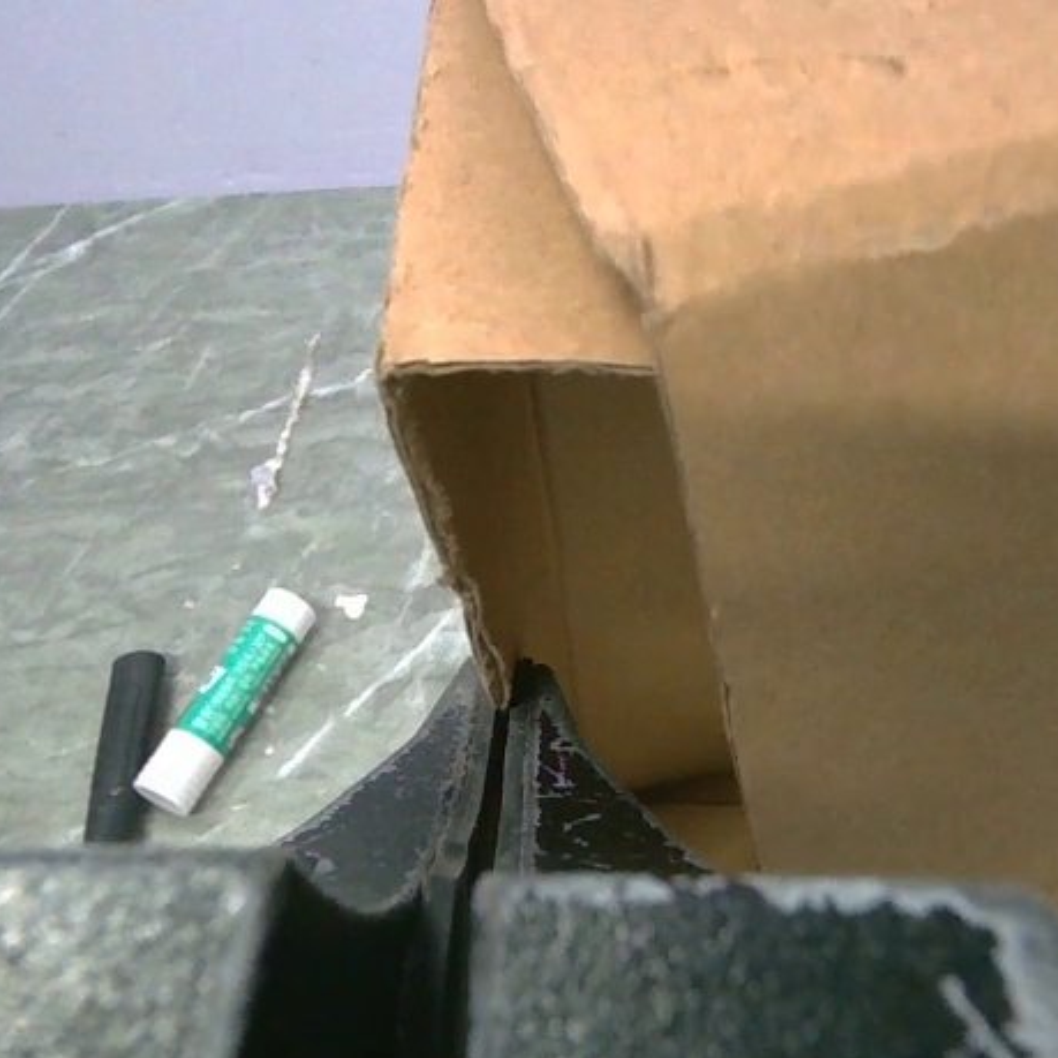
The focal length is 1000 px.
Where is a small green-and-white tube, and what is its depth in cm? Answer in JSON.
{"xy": [190, 754], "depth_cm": 31.8}
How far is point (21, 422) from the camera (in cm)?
44.3
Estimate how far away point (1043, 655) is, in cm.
8.1
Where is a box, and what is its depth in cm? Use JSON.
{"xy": [964, 328], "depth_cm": 6.5}
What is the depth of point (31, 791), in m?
0.33
